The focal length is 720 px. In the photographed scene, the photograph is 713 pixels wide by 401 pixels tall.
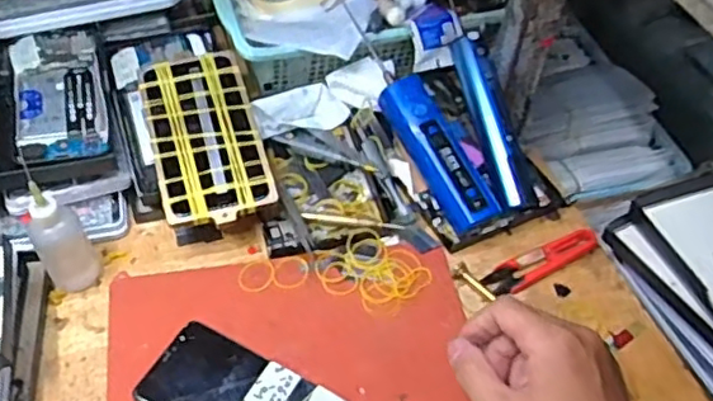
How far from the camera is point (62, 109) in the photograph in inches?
21.95

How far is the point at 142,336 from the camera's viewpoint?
0.50m

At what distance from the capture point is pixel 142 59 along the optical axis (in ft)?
2.04

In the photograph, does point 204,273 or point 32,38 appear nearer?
point 204,273

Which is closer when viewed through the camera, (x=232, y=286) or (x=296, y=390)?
(x=296, y=390)

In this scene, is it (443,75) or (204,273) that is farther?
(443,75)

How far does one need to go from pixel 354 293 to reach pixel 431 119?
14.9cm

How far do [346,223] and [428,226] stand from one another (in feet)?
0.21

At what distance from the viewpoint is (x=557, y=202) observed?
1.947 feet

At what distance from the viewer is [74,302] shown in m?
0.52

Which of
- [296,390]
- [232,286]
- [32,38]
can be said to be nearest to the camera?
[296,390]

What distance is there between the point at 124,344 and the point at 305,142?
23.4 centimetres

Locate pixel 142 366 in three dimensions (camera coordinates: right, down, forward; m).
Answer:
(-0.148, 0.114, 0.477)

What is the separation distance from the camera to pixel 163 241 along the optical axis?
55.9 cm

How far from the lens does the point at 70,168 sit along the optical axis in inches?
20.90

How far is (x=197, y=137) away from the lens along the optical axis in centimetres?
56.1

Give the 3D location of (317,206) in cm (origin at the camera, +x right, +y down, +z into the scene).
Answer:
(-3.4, 0.5, 58.2)

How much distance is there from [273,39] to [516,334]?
316 mm

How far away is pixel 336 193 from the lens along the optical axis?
59.4 cm

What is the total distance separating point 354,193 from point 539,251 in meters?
0.15

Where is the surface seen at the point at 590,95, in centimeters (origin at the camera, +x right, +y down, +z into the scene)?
(23.5, -10.6, 78.4)

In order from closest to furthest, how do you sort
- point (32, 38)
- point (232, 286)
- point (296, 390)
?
1. point (296, 390)
2. point (232, 286)
3. point (32, 38)

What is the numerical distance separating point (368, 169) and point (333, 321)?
13.8cm
